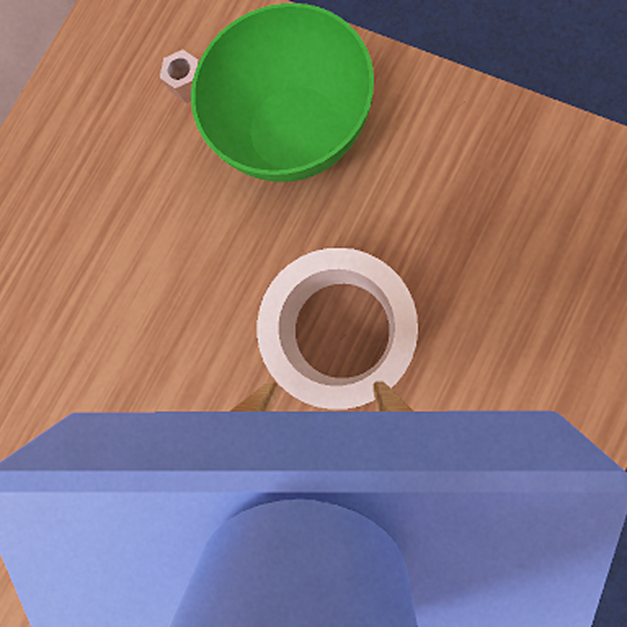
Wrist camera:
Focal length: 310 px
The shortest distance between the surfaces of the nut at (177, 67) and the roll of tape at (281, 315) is 8 in.
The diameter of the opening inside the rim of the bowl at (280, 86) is 5 in.
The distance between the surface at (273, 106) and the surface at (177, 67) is 4 in.
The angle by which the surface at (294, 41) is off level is 60 deg.
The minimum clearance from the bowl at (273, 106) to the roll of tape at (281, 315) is 2 in.
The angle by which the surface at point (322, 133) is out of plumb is 90 deg.
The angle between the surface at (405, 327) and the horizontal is 0 deg.
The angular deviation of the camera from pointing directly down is 12 deg.
